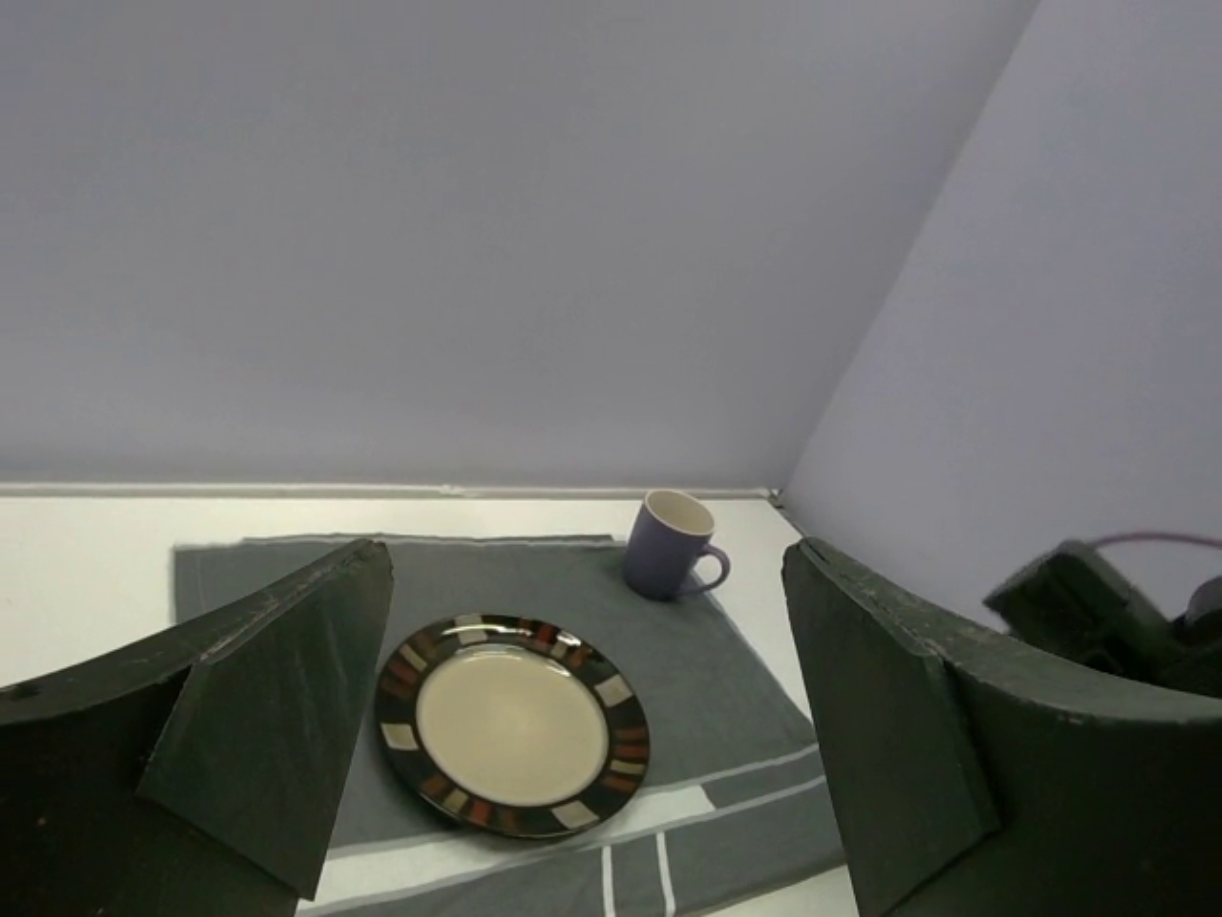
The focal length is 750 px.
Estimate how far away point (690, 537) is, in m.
0.779
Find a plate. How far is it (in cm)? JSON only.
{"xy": [510, 725], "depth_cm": 60.1}
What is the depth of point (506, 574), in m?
0.769
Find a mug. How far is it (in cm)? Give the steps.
Pixel: (673, 530)
Edge pixels: (664, 599), (697, 501)
Size in the image = sqrt((697 - 664)^2 + (599 - 501)^2) = 103 px
Physical size ≈ 11.3 cm
Depth = focal length * physical size / size in the image = 750 * 11.3 / 103 = 82.3 cm
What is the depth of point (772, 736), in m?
0.698
